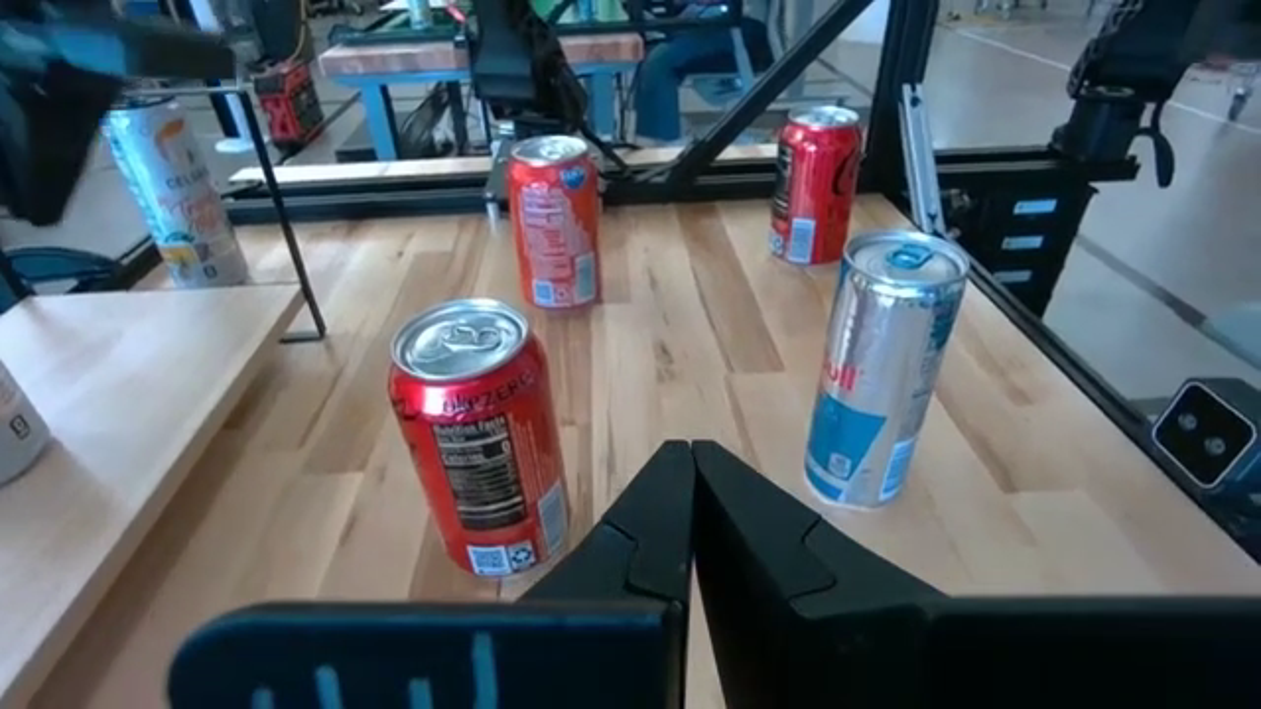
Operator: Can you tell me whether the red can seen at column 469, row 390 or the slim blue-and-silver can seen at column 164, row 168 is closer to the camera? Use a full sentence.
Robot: The nearer to the camera, of the red can seen at column 469, row 390 and the slim blue-and-silver can seen at column 164, row 168, is the red can.
